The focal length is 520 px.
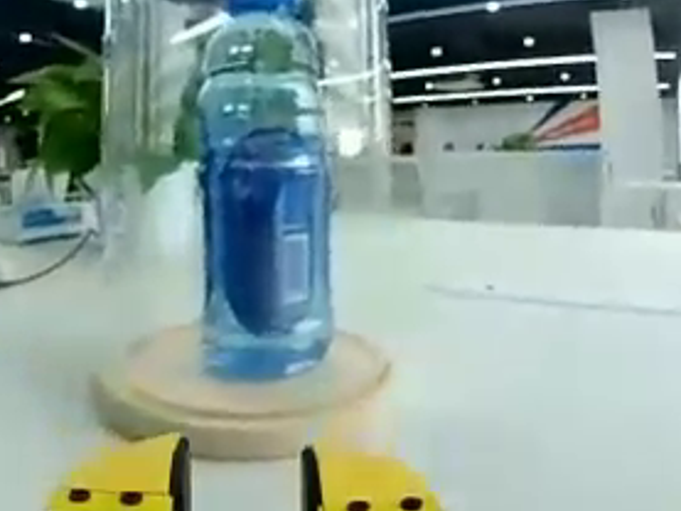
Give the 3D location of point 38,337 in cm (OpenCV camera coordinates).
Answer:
(-21.7, 6.6, 33.1)

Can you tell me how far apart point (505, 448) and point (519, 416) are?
0.03 m

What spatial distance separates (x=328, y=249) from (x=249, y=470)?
118 mm

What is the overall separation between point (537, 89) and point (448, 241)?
471.5cm

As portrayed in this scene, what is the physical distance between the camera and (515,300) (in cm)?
46.5

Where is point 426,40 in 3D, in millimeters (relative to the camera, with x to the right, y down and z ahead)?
(924, -2122, 4874)

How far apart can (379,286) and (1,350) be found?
14.33 inches

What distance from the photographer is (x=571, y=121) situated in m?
4.79

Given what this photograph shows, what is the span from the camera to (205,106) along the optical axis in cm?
23.8

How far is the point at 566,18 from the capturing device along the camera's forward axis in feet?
15.38

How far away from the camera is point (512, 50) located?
4826 millimetres

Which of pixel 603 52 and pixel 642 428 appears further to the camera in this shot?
pixel 603 52

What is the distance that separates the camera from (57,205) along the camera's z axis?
797 millimetres

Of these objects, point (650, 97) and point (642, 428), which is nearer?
point (642, 428)

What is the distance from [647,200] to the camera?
276.1 centimetres

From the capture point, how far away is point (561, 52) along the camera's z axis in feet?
15.60

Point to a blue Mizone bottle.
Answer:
[266, 197]

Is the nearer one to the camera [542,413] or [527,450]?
[527,450]
